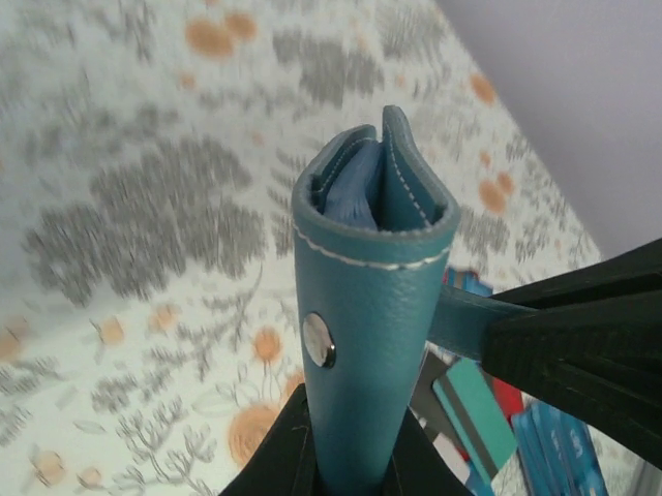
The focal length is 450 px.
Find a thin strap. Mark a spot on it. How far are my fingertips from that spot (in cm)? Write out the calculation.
Where the fingertips would meet: pixel (347, 408), depth ~ 9.5 cm
Thin strap: pixel (457, 320), depth ~ 12.4 cm
Ahead = object depth - fingertip depth = 12.4 - 9.5 = 2.9 cm
Right of the fingertips ~ 3.1 cm
Down from the fingertips ~ -1.4 cm
Total distance = sqrt(ahead**2 + right**2 + down**2) = sqrt(2.9**2 + 3.1**2 + (-1.4)**2) = 4.5 cm
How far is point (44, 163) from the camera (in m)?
0.259
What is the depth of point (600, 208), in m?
0.632
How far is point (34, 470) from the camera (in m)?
0.205
